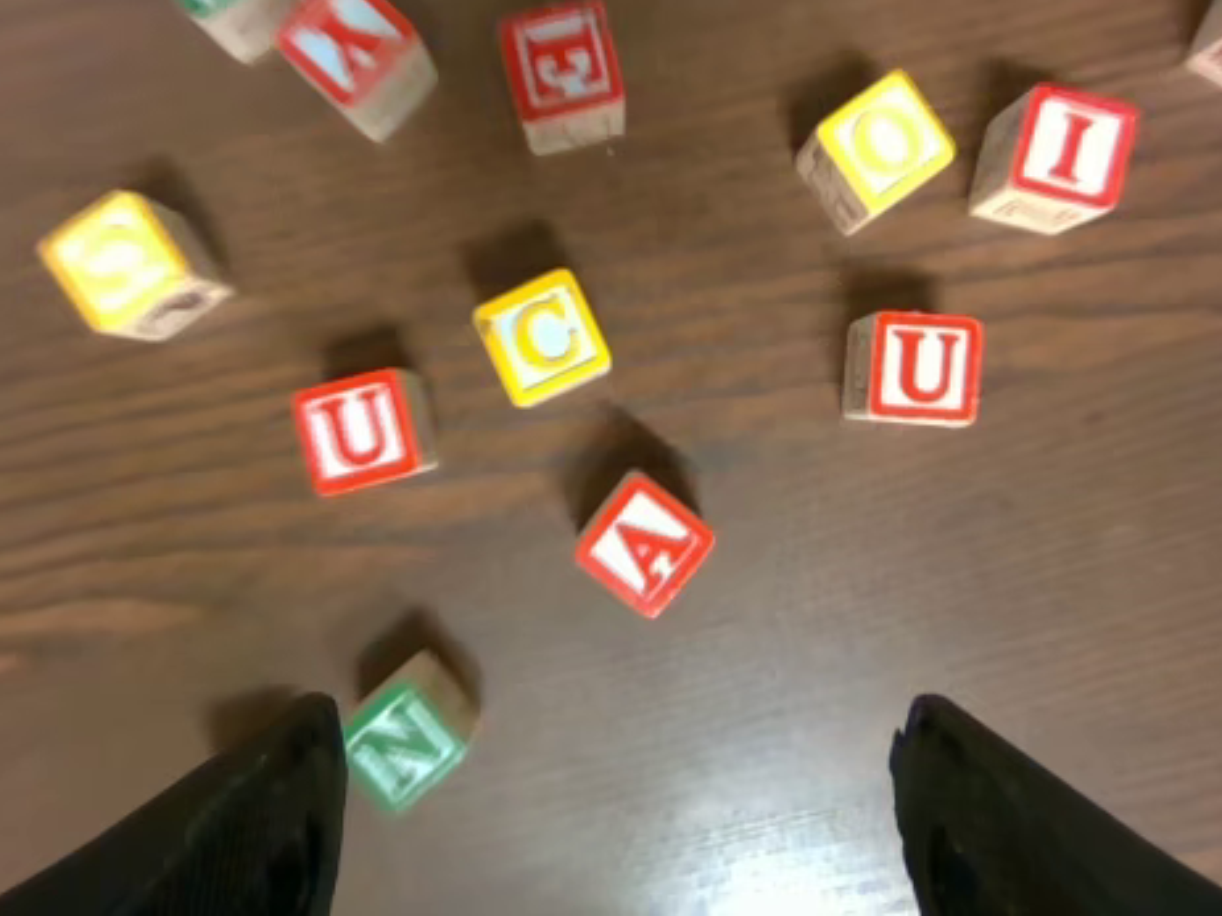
Which horizontal direction in the frame leads the yellow block at pixel (885,138) to the yellow-faced cube at pixel (539,331)? Return JSON. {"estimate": "left"}
Pick the green block at pixel (405,745) as your reference: is the yellow block at pixel (885,138) to the left or to the right in the frame? Return JSON. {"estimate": "right"}
In the image, to move the yellow-faced cube at pixel (539,331) to the yellow block at pixel (885,138), is the direction down or up? Return JSON. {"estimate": "up"}
